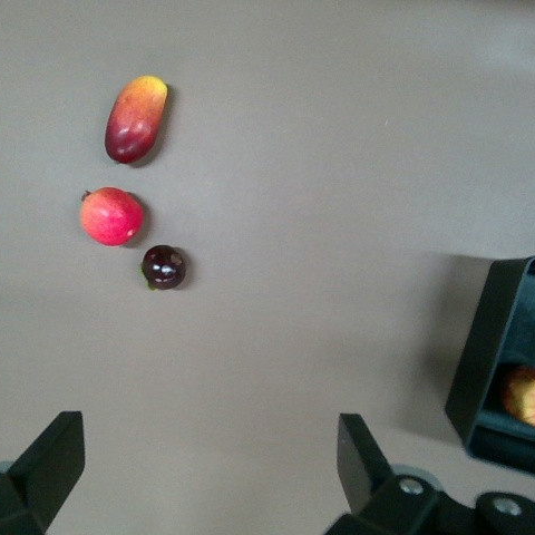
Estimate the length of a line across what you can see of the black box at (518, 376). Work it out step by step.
Real span ≈ 25.2 cm
Endpoints: (518, 259), (518, 468)
Apparent span = 468 - 259 = 209 px
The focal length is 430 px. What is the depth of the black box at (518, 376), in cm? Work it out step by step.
Depth = focal length × real span / apparent span = 430 × 25.2 / 209 = 51.8 cm
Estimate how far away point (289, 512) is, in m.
0.629
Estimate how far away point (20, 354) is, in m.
0.661
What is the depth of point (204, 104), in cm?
59.4
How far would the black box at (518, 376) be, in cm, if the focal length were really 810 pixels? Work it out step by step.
Depth = focal length × real span / apparent span = 810 × 25.2 / 209 = 97.7 cm
